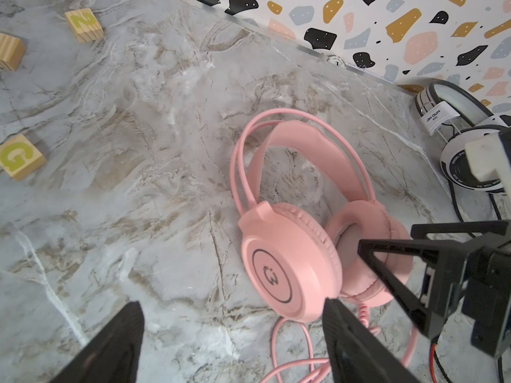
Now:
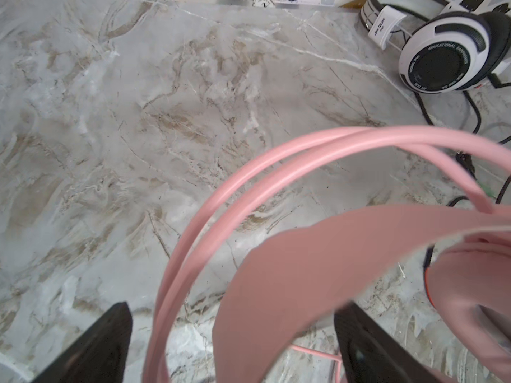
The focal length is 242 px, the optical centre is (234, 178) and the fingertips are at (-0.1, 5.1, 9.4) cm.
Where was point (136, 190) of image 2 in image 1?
[203, 188]
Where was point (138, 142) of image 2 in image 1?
[214, 147]
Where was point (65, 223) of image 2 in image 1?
[139, 198]
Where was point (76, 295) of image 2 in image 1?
[133, 266]
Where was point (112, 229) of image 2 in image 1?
[176, 217]
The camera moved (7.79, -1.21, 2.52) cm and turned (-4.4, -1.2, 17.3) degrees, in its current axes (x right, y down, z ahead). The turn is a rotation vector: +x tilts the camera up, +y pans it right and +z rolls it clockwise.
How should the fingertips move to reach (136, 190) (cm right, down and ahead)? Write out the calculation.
Same point in image 1: (203, 188)
Lens distortion: small
With the camera's turn undone = (203, 188) rotated by (4.4, 1.2, -17.3) degrees = (210, 178)
Disparity in x = 210 - 136 = 74 px
Pixels from centre = 210 - 234 = -24 px
Depth = (focal length * move right - pixels from centre * move ahead) / disparity = (242 * 7.79 - (-24) * 2.52) / 74 = (1885.18 - (-60.48)) / 74 = 1945.66 / 74 = 26.3 cm
Right of the camera ~ -10.8 cm
Down from the camera ~ 1.2 cm
From the fingertips = (right, down, depth) - fingertips = (-10.8, 1.2, 26.3) - (-0.1, 5.1, 9.4) = (-10.7, -3.9, 16.9) cm
Between the fingers? no
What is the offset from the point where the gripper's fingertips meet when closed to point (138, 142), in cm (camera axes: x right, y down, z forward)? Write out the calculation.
Same point in image 1: (214, 147)
Lens distortion: small
With the camera's turn undone = (214, 147) rotated by (4.4, 1.2, -17.3) degrees = (208, 135)
Disparity in x = 208 - 138 = 70 px
Pixels from centre = 208 - 234 = -26 px
Depth = (focal length * move right - pixels from centre * move ahead) / disparity = (242 * 7.79 - (-26) * 2.52) / 70 = (1885.18 - (-65.52)) / 70 = 1950.7 / 70 = 27.9 cm
Right of the camera ~ -11.1 cm
Down from the camera ~ -3.9 cm
From the fingertips = (right, down, depth) - fingertips = (-11.1, -3.9, 27.9) - (-0.1, 5.1, 9.4) = (-11.0, -9.0, 18.5) cm
Between the fingers? no
